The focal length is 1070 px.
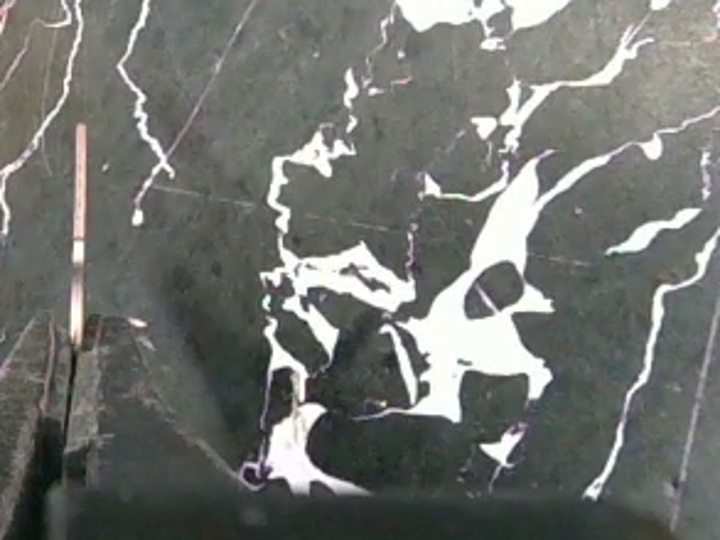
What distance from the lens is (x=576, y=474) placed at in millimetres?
161

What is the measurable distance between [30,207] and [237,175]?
3.9 centimetres

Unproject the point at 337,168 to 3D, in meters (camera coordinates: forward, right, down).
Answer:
(0.166, -0.004, -0.016)

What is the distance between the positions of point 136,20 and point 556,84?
6.7 centimetres

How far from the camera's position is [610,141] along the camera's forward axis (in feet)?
0.51

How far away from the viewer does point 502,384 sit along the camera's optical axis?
0.16 meters

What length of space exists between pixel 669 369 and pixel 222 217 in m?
0.07

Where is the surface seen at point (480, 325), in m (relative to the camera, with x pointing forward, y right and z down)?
(0.163, 0.017, 0.008)

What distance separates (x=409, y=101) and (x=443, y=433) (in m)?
0.05

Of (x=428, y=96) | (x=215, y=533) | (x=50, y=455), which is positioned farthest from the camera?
(x=428, y=96)

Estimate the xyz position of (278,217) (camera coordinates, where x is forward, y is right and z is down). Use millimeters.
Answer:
(169, -13, -8)

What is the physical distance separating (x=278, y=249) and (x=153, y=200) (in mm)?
23

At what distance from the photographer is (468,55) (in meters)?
0.16

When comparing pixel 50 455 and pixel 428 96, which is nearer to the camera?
pixel 50 455

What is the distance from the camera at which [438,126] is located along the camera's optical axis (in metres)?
0.16

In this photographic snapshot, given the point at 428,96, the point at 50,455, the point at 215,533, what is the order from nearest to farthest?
the point at 215,533
the point at 50,455
the point at 428,96

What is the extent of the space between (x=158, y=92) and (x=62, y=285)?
0.124ft

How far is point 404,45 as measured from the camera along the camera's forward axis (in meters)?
0.16

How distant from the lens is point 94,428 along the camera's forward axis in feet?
0.32

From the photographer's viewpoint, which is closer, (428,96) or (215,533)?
(215,533)

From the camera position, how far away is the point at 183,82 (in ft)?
0.56

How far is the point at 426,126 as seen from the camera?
163 mm
